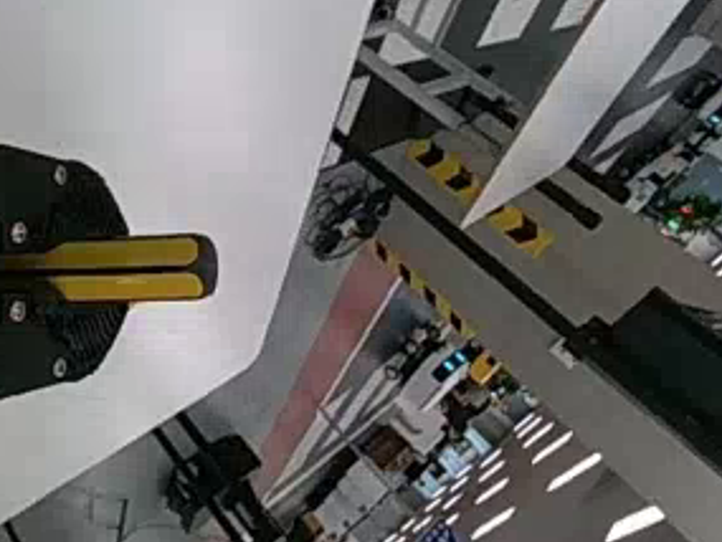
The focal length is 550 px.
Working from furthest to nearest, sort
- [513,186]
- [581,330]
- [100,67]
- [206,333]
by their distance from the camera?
[581,330] > [513,186] > [206,333] > [100,67]

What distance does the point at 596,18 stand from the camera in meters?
1.01

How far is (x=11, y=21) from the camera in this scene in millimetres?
286

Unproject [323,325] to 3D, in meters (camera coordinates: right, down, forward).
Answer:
(-0.311, 0.433, 4.364)

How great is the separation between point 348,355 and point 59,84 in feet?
16.55

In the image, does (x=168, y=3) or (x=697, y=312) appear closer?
(x=168, y=3)

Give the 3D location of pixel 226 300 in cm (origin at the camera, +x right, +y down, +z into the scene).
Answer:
(-18.0, 3.9, 72.2)

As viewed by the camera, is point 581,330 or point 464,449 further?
point 464,449

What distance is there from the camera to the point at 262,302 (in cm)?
80.8

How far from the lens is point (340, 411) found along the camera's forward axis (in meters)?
6.84

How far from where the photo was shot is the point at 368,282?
4.22 meters

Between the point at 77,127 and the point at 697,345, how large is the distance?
1.70m

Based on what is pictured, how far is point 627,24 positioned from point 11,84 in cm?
118.8

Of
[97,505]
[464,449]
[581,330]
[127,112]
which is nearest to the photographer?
[127,112]

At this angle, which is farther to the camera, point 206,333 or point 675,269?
point 675,269

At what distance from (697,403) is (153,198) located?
5.415 ft

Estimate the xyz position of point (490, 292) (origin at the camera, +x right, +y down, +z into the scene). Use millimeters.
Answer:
(618, 105, 2758)

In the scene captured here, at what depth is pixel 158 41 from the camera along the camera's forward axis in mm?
367

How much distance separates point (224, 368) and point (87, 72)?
618 millimetres

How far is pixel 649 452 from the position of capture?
8.276ft

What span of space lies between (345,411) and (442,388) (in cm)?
125.7

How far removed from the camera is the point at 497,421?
10.14 metres

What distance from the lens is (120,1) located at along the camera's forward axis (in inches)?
12.86
